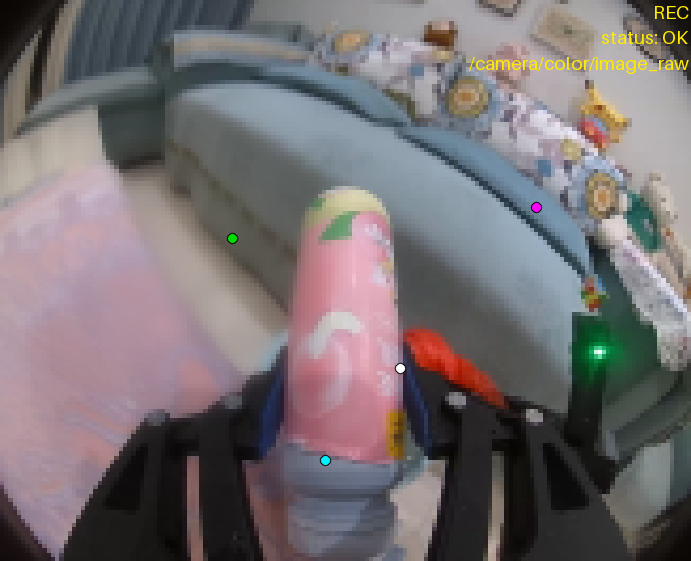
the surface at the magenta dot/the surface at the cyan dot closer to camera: The surface at the cyan dot
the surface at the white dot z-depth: 0.099 m
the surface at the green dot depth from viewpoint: 0.669 m
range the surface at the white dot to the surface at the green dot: 0.677 m
